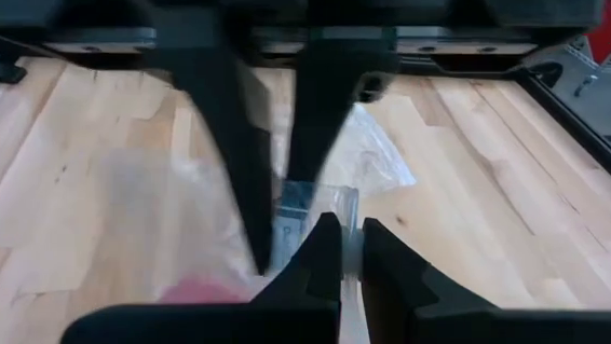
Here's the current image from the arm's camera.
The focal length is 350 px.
range to pixel x=21, y=203 (centimeters) = 29.4
pixel x=360, y=181 camera distance (centimeters) = 36.2
far object pixel x=322, y=285 vs pixel x=588, y=203 = pixel x=588, y=203
lens-to-pixel x=179, y=288 distance (centimeters) = 26.2
